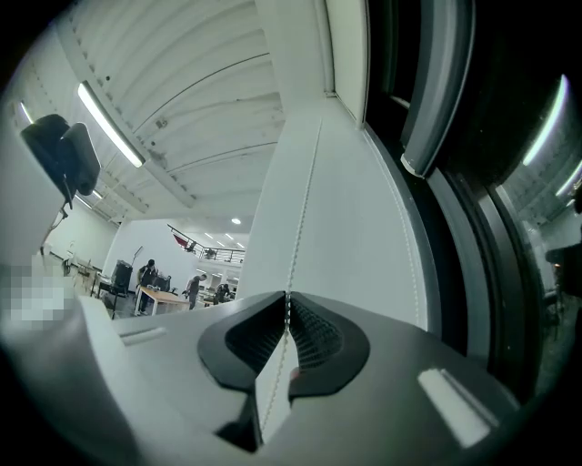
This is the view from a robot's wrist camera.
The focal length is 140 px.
Depth-wise, the spot at pixel (269,194) exceeds the spot at pixel (384,227) by 2.3 inches.
From the lens, the spot at pixel (373,284) is about 5.6 inches away.
The camera is separated from the spot at pixel (374,201) by 7.0 inches.
Comparing the spot at pixel (328,270) and the spot at pixel (299,108), the more distant object is the spot at pixel (299,108).
The z-distance from the camera to the spot at pixel (278,239) is 6.9 inches.
The spot at pixel (299,108) lies at a distance from the spot at pixel (278,239) of about 21.5 inches.
